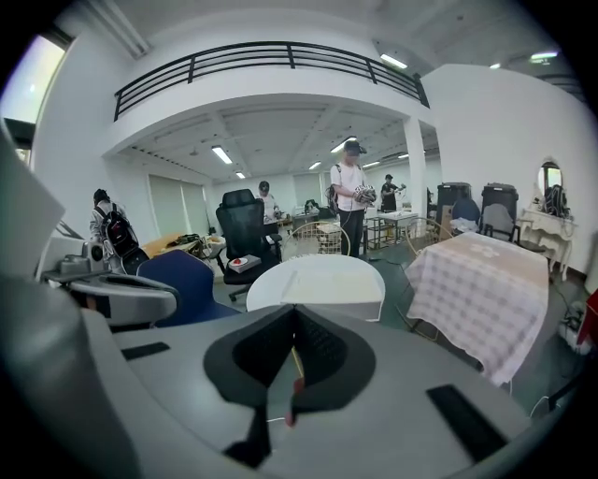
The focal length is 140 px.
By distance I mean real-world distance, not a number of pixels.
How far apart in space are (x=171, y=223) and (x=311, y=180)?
5.21 meters

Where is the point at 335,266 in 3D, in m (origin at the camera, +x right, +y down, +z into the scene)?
(0.162, 0.119, 0.590)

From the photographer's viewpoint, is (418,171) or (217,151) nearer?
(418,171)

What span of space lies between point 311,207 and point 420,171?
9.923ft

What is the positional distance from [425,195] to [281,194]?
475.9cm

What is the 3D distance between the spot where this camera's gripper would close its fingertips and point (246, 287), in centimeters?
151.6

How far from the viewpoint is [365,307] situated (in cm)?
27.8

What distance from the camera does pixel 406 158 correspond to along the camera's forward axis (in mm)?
4225

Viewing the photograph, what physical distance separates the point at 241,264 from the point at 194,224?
4863 mm

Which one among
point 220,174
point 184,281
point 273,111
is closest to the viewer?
point 184,281

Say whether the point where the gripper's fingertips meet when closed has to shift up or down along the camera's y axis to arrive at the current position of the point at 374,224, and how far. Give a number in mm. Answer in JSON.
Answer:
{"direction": "up", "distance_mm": 327}

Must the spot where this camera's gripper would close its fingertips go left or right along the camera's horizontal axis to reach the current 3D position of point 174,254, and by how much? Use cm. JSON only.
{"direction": "left", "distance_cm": 69.3}

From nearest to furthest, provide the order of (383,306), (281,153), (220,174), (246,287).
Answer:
1. (383,306)
2. (246,287)
3. (281,153)
4. (220,174)

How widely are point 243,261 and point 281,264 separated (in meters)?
0.63

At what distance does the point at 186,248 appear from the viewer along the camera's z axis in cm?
246.8

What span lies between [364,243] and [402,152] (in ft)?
15.87

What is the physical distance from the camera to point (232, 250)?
141.6cm

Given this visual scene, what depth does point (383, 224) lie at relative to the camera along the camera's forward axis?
2892mm

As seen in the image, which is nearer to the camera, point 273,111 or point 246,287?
point 246,287

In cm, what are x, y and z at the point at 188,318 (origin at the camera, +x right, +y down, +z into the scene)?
(-61.2, 44.5, 60.7)

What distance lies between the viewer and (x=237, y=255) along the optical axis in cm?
143.2

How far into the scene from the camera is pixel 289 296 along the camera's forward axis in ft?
1.09

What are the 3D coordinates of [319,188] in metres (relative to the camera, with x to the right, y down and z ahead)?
(0.893, -2.145, 5.809)

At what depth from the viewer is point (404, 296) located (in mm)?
1109

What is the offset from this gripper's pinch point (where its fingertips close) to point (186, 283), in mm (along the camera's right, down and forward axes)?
(-615, 199, 540)

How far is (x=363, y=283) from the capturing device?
327 mm

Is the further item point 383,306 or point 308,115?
point 308,115
